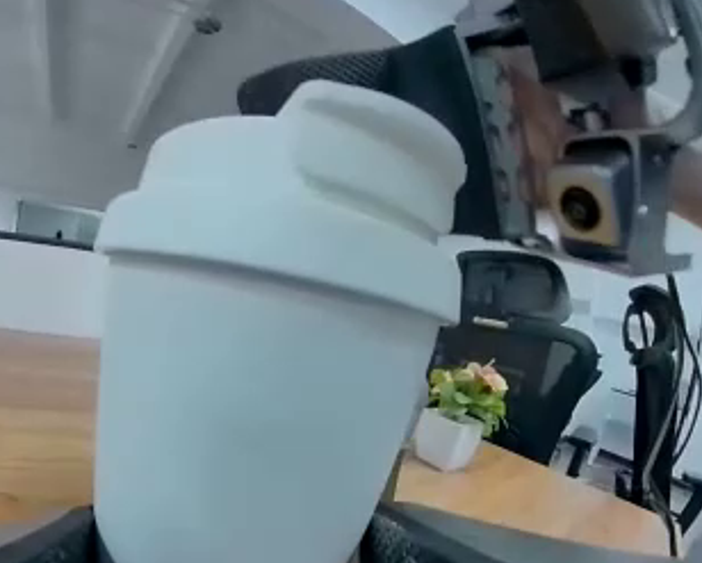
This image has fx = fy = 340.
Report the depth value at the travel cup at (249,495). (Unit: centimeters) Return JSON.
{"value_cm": 4.5}
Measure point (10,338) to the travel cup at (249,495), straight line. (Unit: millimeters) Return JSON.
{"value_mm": 813}
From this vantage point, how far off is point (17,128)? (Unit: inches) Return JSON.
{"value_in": 148.4}
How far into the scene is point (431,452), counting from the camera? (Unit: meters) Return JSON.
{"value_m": 0.457}
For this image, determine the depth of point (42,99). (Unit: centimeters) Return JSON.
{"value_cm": 372.1}
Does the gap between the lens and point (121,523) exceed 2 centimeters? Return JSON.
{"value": true}
